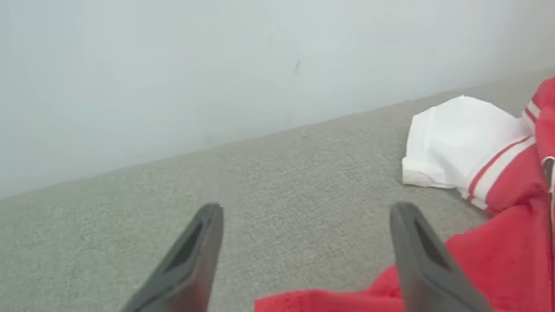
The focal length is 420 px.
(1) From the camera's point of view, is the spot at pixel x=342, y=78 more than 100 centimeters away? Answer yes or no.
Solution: no
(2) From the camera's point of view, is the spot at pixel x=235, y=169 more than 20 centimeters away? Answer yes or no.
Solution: yes
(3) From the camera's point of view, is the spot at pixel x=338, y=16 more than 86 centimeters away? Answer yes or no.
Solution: no
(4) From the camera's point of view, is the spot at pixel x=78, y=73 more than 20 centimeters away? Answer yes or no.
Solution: yes
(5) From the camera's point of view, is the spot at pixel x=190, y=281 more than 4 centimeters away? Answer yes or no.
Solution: yes
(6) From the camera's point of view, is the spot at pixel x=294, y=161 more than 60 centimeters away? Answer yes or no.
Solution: no
